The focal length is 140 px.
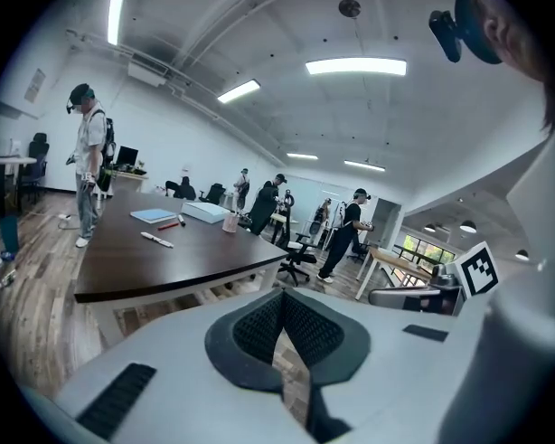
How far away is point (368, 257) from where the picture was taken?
8.307ft

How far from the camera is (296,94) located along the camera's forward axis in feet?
8.764

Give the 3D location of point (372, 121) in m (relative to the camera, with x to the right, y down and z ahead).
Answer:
(2.438, -2.603, 2.587)

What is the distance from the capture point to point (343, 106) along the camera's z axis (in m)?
2.535

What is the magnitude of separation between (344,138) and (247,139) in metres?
3.309

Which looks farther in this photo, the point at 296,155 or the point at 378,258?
the point at 296,155

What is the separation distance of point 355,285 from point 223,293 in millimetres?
2369

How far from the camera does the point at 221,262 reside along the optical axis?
1.467 feet

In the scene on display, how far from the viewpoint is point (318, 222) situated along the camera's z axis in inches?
147.92

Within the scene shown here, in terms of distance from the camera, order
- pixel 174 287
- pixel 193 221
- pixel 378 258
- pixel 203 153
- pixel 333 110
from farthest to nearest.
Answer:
pixel 203 153 > pixel 333 110 > pixel 378 258 > pixel 193 221 > pixel 174 287

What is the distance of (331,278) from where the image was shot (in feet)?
7.369

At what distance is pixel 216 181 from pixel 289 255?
3812 millimetres

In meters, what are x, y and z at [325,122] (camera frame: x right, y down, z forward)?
(1.426, -2.987, 3.410)

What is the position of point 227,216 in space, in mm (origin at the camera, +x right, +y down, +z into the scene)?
(-298, -32, 786)

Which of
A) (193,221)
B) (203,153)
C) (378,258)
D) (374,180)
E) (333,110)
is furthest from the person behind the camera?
(374,180)

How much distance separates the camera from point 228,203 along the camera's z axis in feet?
15.157

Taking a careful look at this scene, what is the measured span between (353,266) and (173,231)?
13.829 feet

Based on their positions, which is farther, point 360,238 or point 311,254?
point 360,238

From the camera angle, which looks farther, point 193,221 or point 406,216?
point 406,216

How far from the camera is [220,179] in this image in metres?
4.373

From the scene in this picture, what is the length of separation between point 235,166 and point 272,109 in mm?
2306

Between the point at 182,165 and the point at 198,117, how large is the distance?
59.16 inches

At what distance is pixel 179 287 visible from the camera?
0.289 metres
